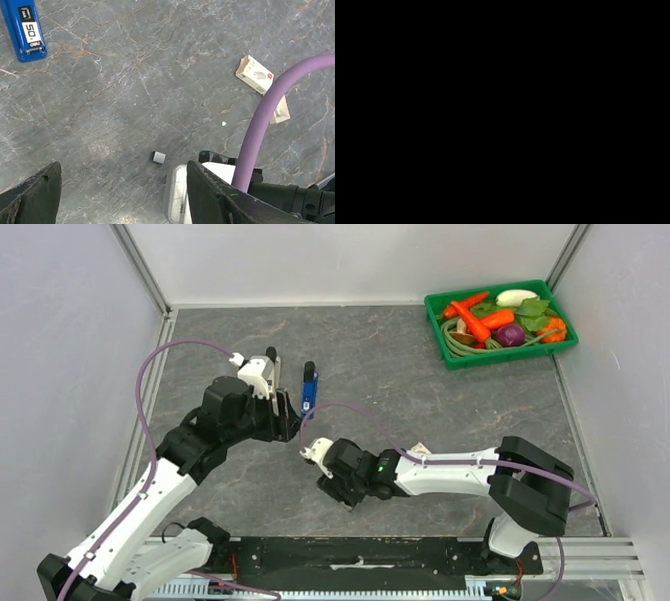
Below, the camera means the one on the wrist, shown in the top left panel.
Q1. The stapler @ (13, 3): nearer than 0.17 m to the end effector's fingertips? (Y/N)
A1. N

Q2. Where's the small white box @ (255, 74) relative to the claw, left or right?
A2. right

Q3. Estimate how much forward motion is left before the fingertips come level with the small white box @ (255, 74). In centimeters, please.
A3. 25.1 cm

